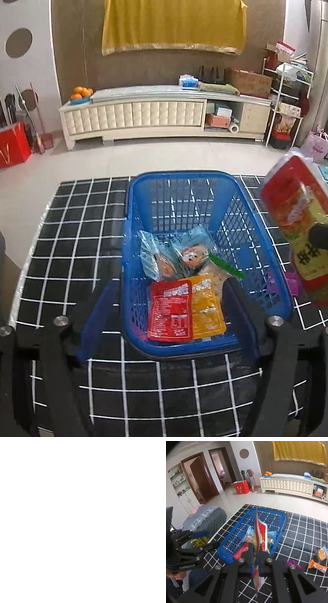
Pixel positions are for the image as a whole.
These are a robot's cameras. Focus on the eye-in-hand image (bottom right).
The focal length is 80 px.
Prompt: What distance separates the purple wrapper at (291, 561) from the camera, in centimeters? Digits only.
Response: 24.0

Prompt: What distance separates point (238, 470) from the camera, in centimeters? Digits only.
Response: 284.0

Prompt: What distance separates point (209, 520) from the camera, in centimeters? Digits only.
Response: 71.7

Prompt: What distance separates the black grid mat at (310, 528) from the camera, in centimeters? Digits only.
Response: 31.2

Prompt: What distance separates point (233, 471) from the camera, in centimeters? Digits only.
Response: 296.0

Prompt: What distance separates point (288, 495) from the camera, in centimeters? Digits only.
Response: 139.4

